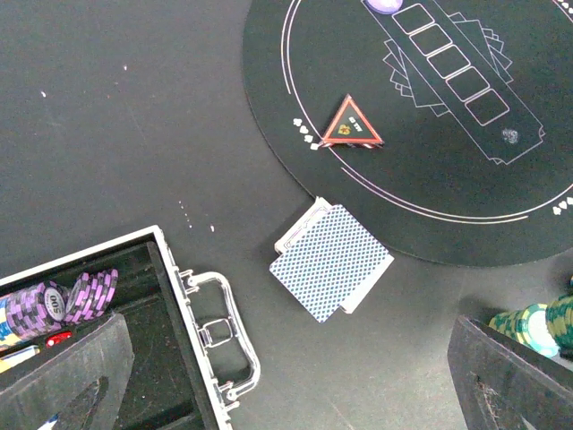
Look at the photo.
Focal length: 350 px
Depth check: which is nearer the camera, the spot at pixel (68, 183) or the spot at pixel (374, 30)?
The spot at pixel (68, 183).
How far from the spot at pixel (220, 86) is the spot at pixel (398, 331) (mm)?
Approximately 307 mm.
Estimate how far from the lens the spot at pixel (527, 71) is. (Unit: mm)
Approximately 420 mm.
